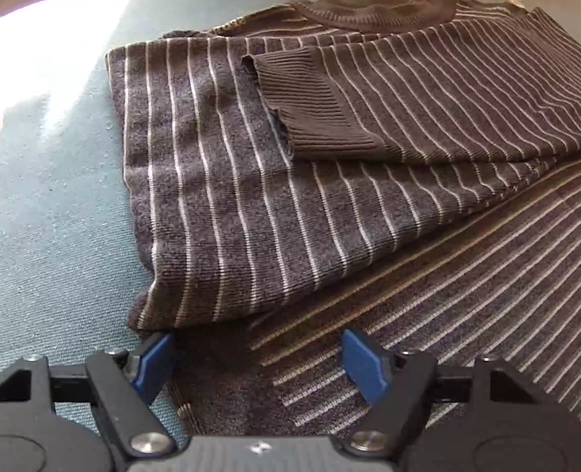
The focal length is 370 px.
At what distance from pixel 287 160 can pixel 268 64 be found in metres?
0.075

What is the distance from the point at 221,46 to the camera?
0.771ft

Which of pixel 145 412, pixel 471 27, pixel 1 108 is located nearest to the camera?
pixel 145 412

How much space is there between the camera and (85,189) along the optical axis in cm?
18.6

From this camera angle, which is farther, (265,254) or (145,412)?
(265,254)

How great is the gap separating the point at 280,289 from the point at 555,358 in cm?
15.2

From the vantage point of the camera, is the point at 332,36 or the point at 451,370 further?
the point at 332,36

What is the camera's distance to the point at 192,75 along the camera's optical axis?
0.219 metres

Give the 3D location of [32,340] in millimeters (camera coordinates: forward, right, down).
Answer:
(141, -122, 50)

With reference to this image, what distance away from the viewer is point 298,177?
0.188 meters

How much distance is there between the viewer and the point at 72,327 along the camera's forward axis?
0.483 feet

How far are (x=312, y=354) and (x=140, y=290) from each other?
8.2 cm

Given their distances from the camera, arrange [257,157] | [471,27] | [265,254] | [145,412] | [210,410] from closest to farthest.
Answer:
1. [145,412]
2. [210,410]
3. [265,254]
4. [257,157]
5. [471,27]

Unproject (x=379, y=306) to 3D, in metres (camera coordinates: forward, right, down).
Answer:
(0.164, 0.041, 0.032)

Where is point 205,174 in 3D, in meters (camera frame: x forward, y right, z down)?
(0.179, -0.042, -0.031)

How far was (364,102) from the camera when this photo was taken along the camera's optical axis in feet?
0.735

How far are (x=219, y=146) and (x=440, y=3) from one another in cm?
31.3

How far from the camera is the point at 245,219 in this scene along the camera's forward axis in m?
0.169

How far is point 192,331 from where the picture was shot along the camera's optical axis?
0.482 ft

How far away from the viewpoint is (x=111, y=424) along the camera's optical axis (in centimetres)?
6.5

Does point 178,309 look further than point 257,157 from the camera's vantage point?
No

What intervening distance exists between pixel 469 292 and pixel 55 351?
7.94 inches

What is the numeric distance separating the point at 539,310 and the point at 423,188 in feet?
0.310
